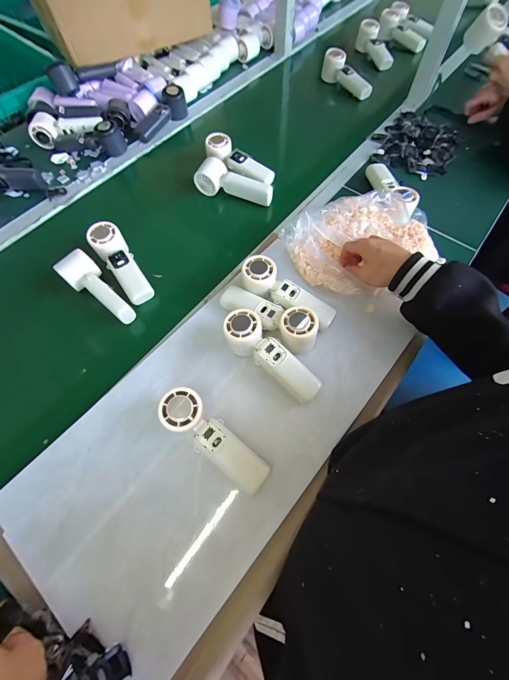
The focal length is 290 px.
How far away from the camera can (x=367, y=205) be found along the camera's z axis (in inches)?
21.31

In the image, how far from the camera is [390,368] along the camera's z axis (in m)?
0.450

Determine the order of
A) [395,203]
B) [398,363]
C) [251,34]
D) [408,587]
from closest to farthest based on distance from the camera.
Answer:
1. [408,587]
2. [398,363]
3. [395,203]
4. [251,34]

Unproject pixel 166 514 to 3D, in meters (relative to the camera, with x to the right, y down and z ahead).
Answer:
(-0.110, 0.218, 0.365)

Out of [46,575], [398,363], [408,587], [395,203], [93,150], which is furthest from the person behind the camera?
[93,150]

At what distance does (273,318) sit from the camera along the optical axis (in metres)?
0.449

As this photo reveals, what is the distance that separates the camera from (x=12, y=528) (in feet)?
1.178

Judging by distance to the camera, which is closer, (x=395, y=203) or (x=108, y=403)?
(x=108, y=403)

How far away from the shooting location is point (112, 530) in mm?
361

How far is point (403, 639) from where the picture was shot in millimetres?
156

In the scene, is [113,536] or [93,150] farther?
[93,150]

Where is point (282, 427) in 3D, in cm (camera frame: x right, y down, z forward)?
(4.0, 12.5, 41.6)

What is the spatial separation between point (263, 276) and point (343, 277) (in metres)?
0.133

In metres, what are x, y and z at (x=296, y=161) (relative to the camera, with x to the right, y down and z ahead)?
(0.220, -0.933, 1.527)

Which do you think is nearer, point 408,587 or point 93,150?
point 408,587

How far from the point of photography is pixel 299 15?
2.877 ft

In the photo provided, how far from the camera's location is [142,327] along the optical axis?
539 millimetres

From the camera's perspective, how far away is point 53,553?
0.349m

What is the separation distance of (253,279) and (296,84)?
1076 mm

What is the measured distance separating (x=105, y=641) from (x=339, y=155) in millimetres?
1689

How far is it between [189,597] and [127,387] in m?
0.276

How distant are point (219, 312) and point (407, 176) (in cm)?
52.0

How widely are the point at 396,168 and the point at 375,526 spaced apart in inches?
28.06
